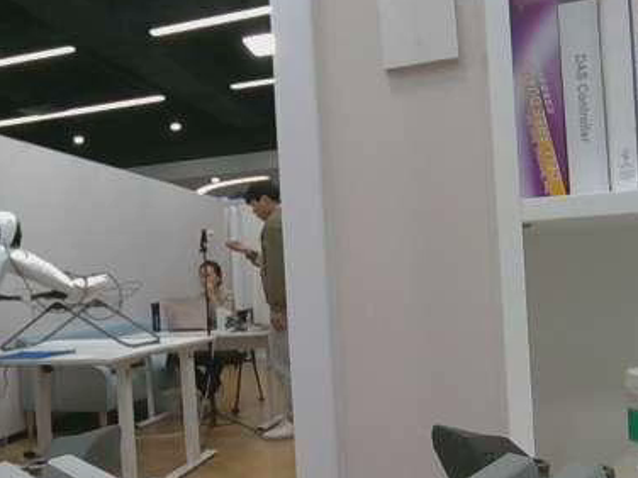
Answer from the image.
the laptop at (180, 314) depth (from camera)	4610 millimeters
